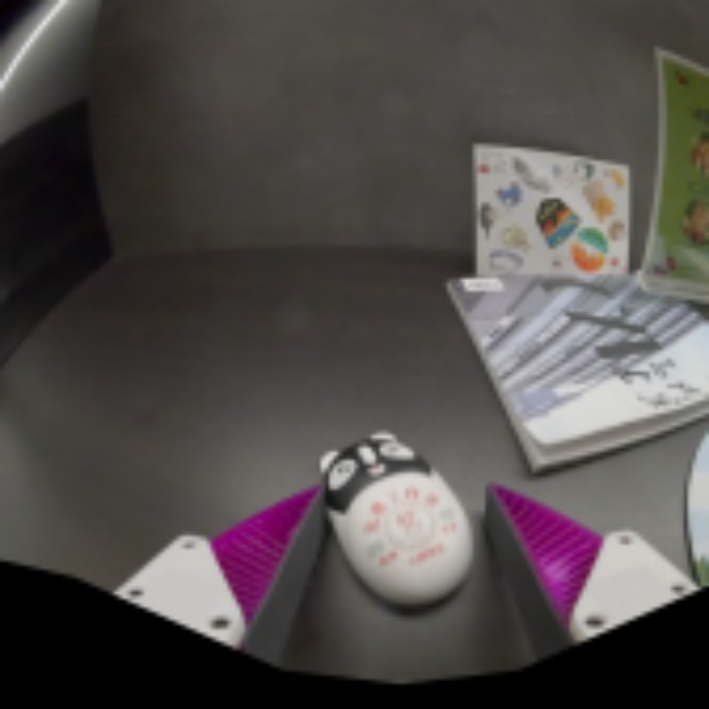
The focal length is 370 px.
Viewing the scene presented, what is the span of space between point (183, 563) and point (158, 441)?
0.20 meters

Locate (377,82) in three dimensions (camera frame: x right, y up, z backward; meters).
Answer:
(0.016, 0.327, -0.355)

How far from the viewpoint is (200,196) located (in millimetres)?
508

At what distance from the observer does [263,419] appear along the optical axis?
0.869 feet

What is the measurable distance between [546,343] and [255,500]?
0.25 m

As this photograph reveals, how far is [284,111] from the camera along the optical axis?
403mm

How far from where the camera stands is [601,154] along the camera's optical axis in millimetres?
325

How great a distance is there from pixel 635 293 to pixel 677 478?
25.2cm

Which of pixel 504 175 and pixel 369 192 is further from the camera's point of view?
pixel 369 192

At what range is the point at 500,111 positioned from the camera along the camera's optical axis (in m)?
0.34

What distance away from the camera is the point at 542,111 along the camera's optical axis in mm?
321

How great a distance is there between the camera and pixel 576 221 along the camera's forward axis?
357 millimetres

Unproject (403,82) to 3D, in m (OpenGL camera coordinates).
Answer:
(0.046, 0.323, -0.348)

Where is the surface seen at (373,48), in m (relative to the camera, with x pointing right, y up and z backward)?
(0.008, 0.367, -0.328)

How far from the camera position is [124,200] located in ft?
1.79

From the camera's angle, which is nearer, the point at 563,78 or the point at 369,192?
the point at 563,78

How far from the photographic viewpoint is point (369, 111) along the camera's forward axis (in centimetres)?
38.2

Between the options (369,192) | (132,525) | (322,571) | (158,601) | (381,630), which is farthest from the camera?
(369,192)

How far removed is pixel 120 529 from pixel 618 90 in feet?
2.12

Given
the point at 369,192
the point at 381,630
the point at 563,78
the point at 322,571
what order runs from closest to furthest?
the point at 381,630 < the point at 322,571 < the point at 563,78 < the point at 369,192

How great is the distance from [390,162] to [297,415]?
0.33 m

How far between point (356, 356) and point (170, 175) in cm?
46.4

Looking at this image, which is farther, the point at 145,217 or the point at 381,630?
the point at 145,217
